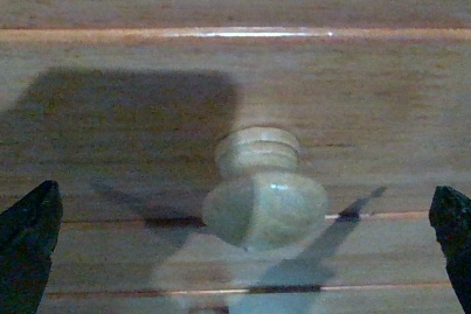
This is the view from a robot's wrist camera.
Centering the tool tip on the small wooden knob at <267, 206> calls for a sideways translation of 0.3 centimetres to the right.
